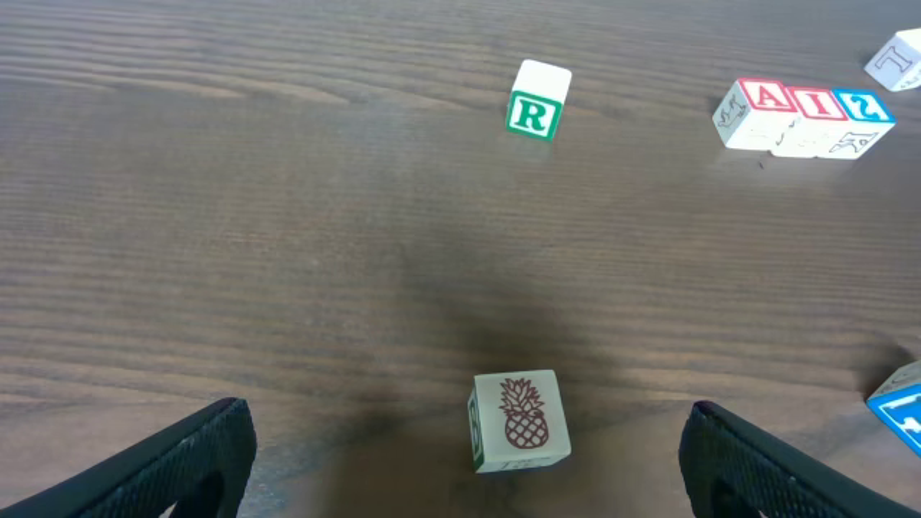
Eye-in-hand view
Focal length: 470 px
[request] Sideways adjustment for the blue-sided block near x=894, y=403, in centimeters?
[reply] 18.3 right
[request] How far is the pineapple block near x=520, y=433 from the end of the gripper fingers, in centimeters? Just the number.
[reply] 6.9
[request] Question for the scene: gripper goes 6.1 cm ahead in its facing direction — is the blue-sided block near x=894, y=403 still beyond it? (yes/no)
[reply] Yes
